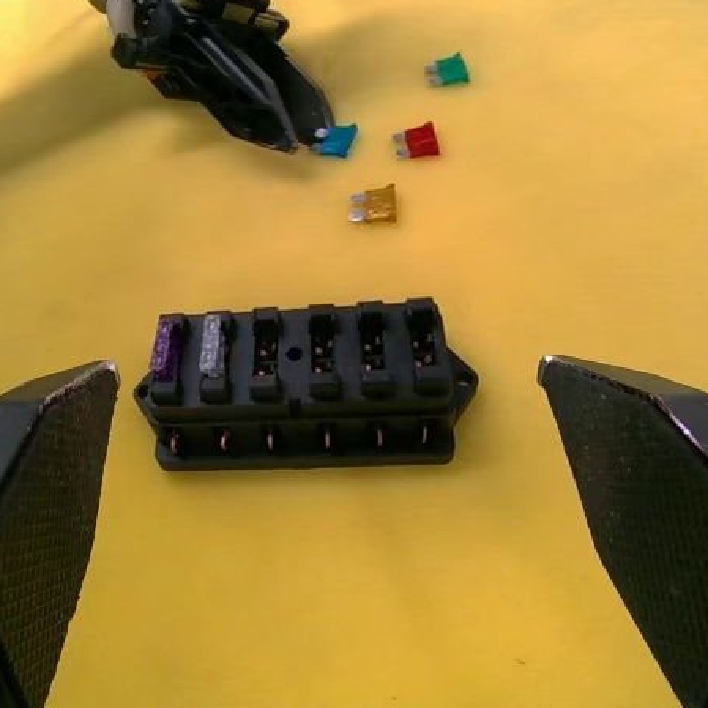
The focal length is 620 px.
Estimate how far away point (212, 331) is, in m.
0.188
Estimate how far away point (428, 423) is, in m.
0.178
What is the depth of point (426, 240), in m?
0.231
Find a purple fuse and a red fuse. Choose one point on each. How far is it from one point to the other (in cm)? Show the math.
Purple fuse: pixel (169, 341), depth ~ 19.0 cm
Red fuse: pixel (418, 141), depth ~ 25.6 cm
Gap across the image ~ 12.5 cm
Depth gap = 25.6 - 19.0 = 6.6 cm
Total distance = sqrt(gap across the image**2 + depth gap**2) = sqrt(12.5**2 + 6.6**2) = 14.1 cm
